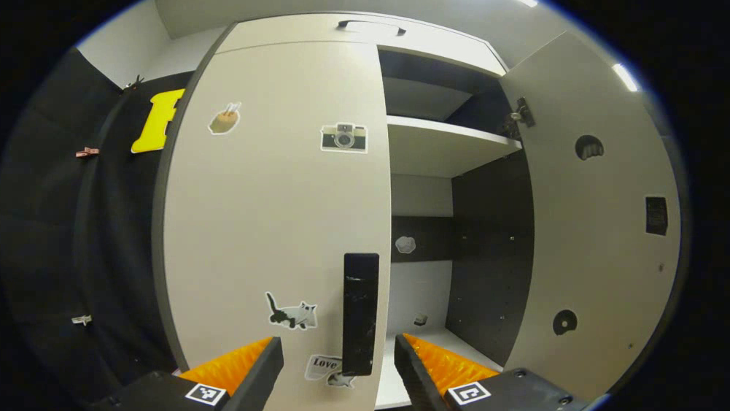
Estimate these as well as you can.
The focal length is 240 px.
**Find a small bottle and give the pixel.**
I can't find the small bottle in this picture.

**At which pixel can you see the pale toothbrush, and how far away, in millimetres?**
I can't tell, because I don't see any pale toothbrush.

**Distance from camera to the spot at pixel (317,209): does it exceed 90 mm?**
Yes.

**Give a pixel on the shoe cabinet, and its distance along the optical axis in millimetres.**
(434,145), 354 mm

